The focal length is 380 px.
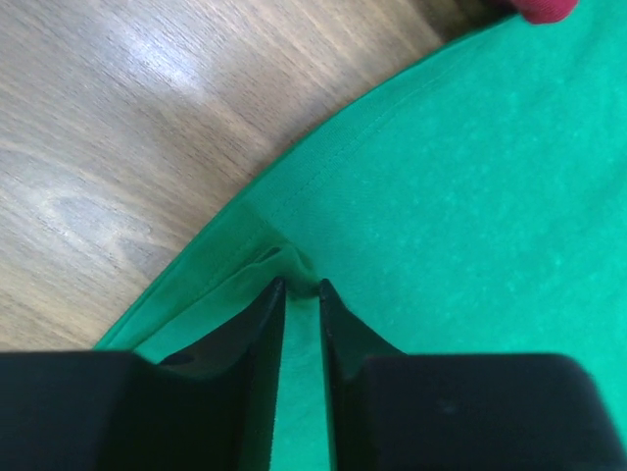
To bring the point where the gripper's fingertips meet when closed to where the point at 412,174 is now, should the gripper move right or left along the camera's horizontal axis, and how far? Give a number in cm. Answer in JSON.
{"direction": "right", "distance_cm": 4.5}

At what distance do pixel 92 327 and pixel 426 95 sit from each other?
0.505 feet

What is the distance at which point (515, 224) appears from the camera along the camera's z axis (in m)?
0.172

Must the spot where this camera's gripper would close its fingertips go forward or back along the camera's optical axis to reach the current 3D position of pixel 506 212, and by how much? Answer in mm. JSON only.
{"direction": "forward", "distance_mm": 20}

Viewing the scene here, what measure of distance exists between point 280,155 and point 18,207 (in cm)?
9.0

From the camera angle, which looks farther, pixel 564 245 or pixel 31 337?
pixel 564 245

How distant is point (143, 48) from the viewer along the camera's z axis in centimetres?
12.1

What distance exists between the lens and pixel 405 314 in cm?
17.4

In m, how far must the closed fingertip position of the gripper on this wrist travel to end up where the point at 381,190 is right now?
0.050

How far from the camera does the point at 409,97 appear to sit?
0.471 ft

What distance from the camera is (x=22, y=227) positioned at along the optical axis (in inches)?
5.04

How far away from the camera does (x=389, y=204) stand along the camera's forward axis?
0.509ft

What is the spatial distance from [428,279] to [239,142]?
0.099 metres

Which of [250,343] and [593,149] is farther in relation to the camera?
[593,149]

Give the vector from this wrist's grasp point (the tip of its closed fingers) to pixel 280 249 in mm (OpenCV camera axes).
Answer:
(-7, -15, 0)

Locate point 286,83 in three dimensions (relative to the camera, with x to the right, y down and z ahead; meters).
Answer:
(-0.010, -0.055, 0.134)

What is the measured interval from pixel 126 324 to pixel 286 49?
0.116 meters

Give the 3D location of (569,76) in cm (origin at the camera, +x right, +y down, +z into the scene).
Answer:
(10.4, -6.7, 15.6)

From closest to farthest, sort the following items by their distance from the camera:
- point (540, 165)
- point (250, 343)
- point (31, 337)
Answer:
point (250, 343), point (31, 337), point (540, 165)

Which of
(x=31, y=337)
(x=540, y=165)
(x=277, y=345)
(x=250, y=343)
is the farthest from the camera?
(x=540, y=165)

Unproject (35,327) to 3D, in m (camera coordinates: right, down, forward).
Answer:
(-0.103, 0.032, 0.139)

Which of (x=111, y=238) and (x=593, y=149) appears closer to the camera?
(x=111, y=238)

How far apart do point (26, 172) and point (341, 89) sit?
10.9cm

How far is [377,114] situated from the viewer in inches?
5.60

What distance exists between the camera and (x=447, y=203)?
161 millimetres

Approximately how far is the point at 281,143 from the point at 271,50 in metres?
0.031

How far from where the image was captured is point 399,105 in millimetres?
143
